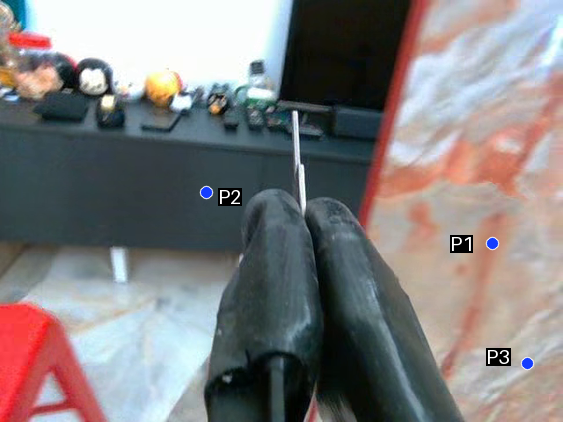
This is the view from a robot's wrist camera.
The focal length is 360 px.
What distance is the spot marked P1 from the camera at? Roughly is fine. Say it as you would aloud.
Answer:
Thirteen inches.
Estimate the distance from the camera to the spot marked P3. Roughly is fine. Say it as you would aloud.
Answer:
Sixteen inches.
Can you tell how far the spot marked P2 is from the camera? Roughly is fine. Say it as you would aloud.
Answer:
Thirty-six inches.
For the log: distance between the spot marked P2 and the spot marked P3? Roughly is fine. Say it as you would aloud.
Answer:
Twenty-nine inches.
